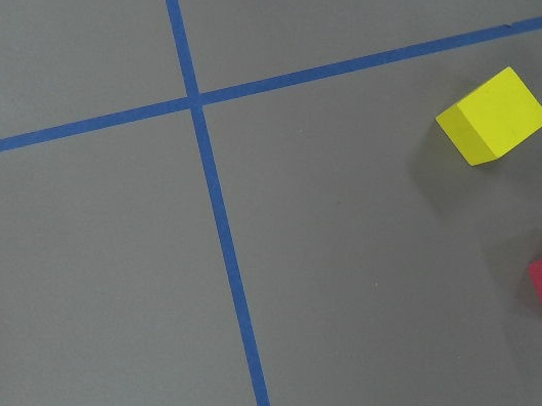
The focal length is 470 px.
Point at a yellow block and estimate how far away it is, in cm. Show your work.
Position in the image: (500, 114)
Endpoints: (456, 146), (528, 92)
Size in pixels = √((528 - 456)² + (146 - 92)²) = 90 px
Physical size ≈ 6.6 cm
Distance = focal length · physical size / size in pixels = 470 · 6.6 / 90 = 34.5 cm
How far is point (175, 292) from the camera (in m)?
0.382
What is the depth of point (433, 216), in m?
0.388
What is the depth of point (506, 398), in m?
0.383
